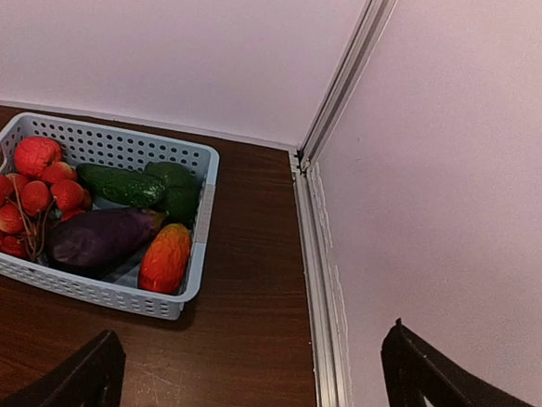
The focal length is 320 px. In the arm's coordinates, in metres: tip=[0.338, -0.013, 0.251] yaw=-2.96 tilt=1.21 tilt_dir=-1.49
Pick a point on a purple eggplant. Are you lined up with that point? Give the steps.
Purple eggplant: pixel (89, 244)
Where the gripper would land if it went straight down: (193, 404)
Gap right in the image: about -0.122 m
Gap up in the image: about 0.130 m
Image right, in the arm's axes = (cos(yaw), sin(yaw)) = (cos(-2.96), sin(-2.96)) = (-0.984, -0.181)
Image up, in the arm's axes = (-sin(yaw), cos(yaw)) = (0.181, -0.984)
Move = gap right * image right + gap up * image up = -0.122 * (-0.984, -0.181) + 0.130 * (0.181, -0.984) = (0.144, -0.106) m
Target = tip + move = (0.338, -0.013) + (0.144, -0.106) = (0.482, -0.119) m
Length of the move = sqrt(0.144^2 + (-0.106)^2) = 0.179 m
Lined up (within 0.02 m)? 0.179 >= 0.02, so no
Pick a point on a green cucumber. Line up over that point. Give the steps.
Green cucumber: pixel (126, 188)
Where the gripper would land if it went straight down: (193, 404)
Gap right in the image: about -0.103 m
Gap up in the image: about 0.213 m
Image right, in the arm's axes = (cos(yaw), sin(yaw)) = (cos(-2.96), sin(-2.96)) = (-0.984, -0.181)
Image up, in the arm's axes = (-sin(yaw), cos(yaw)) = (0.181, -0.984)
Move = gap right * image right + gap up * image up = -0.103 * (-0.984, -0.181) + 0.213 * (0.181, -0.984) = (0.140, -0.191) m
Target = tip + move = (0.338, -0.013) + (0.140, -0.191) = (0.478, -0.204) m
Length of the move = sqrt(0.140^2 + (-0.191)^2) = 0.237 m
Lined up before the move (within 0.02 m)? 0.237 >= 0.02, so no
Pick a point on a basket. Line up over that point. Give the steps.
Basket: pixel (87, 142)
Where the gripper would land if it went straight down: (193, 404)
Gap right in the image: about -0.182 m
Gap up in the image: about 0.287 m
Image right, in the arm's axes = (cos(yaw), sin(yaw)) = (cos(-2.96), sin(-2.96)) = (-0.984, -0.181)
Image up, in the arm's axes = (-sin(yaw), cos(yaw)) = (0.181, -0.984)
Move = gap right * image right + gap up * image up = -0.182 * (-0.984, -0.181) + 0.287 * (0.181, -0.984) = (0.231, -0.249) m
Target = tip + move = (0.338, -0.013) + (0.231, -0.249) = (0.569, -0.262) m
Length of the move = sqrt(0.231^2 + (-0.249)^2) = 0.340 m
Lined up before the move (within 0.02 m)? 0.340 >= 0.02, so no
